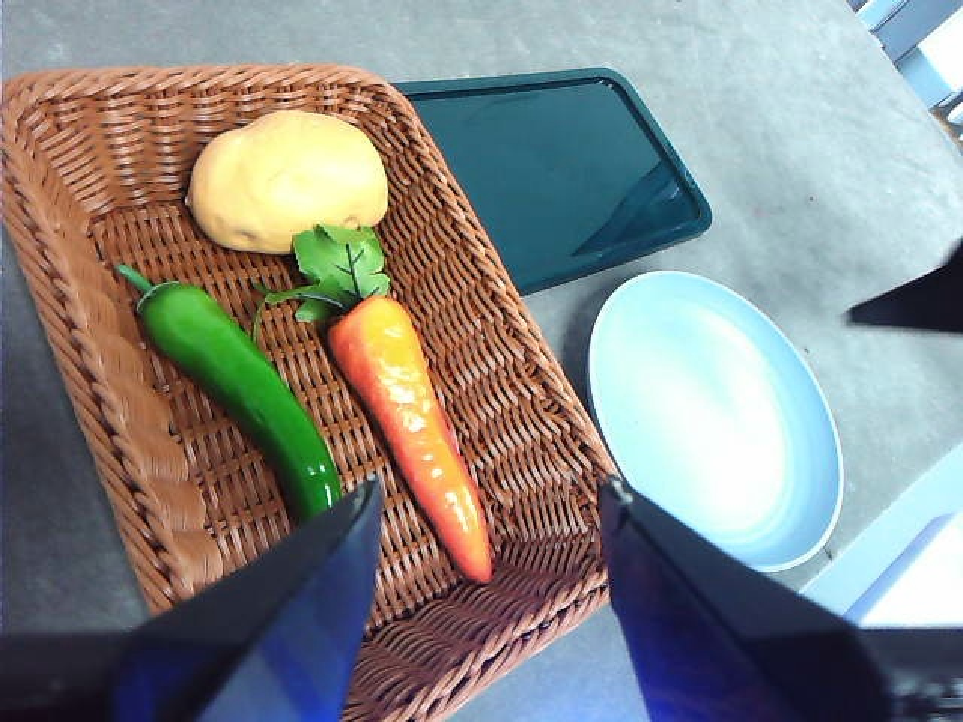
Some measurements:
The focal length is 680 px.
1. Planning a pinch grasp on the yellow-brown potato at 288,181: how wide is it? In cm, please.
5.5 cm
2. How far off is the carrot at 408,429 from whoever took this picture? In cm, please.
30.7 cm
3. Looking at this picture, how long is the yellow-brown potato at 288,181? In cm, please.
9.0 cm
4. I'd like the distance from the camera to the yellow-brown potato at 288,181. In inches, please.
11.9 in
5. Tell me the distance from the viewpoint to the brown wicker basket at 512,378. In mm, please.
336 mm
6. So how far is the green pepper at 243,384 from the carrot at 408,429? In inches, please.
2.9 in
